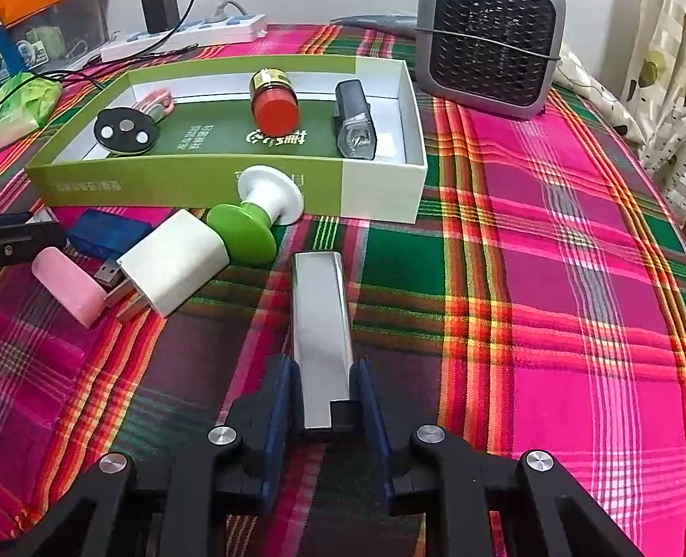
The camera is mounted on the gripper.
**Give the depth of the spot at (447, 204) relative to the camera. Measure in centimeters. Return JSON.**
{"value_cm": 18.7}

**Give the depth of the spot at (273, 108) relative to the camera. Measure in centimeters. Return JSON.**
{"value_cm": 20.1}

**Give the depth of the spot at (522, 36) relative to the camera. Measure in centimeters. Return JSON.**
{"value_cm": 20.2}

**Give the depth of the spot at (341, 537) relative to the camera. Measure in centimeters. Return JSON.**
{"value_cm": 9.3}

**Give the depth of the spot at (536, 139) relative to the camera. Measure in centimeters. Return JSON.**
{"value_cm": 24.8}

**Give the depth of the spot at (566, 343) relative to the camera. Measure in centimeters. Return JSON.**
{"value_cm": 13.7}

